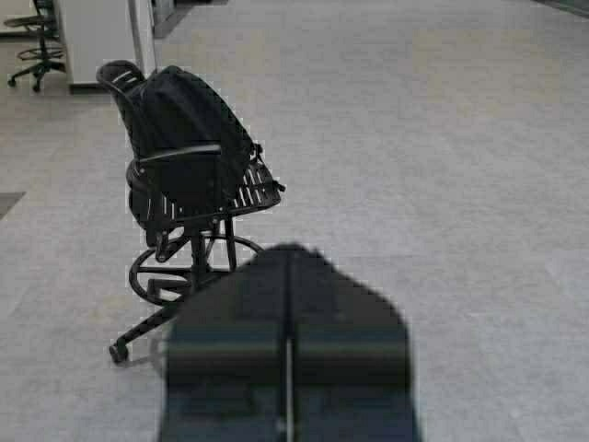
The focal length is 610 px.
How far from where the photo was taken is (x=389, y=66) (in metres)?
5.309

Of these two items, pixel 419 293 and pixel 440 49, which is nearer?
pixel 419 293

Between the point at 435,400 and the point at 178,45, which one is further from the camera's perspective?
the point at 178,45

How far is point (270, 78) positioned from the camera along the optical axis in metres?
5.004

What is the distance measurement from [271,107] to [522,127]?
65.90 inches

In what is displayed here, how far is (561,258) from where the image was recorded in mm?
2442

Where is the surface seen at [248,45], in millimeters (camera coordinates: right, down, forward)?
(-471, -1938, 6227)

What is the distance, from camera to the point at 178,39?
6637 mm

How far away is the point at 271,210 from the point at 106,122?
187.2 cm

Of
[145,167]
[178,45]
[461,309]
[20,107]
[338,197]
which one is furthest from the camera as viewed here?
[178,45]

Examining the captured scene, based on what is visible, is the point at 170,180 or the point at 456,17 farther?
the point at 456,17

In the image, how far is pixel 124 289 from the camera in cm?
232.3

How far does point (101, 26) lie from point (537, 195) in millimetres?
3388

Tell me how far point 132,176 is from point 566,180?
231.8cm

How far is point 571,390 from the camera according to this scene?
5.873 ft

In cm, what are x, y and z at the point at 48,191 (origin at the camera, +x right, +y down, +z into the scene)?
(-127.5, -23.0, 316.5)

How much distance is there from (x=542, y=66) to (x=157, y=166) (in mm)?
4629

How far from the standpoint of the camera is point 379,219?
2.765 metres

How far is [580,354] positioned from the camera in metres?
1.927

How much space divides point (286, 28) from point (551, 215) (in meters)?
5.032

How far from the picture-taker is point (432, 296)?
2.224 metres

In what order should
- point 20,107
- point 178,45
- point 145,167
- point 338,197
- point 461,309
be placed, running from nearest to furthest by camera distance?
point 145,167 → point 461,309 → point 338,197 → point 20,107 → point 178,45

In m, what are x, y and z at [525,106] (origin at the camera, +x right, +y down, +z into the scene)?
(1.610, -0.897, 4.233)
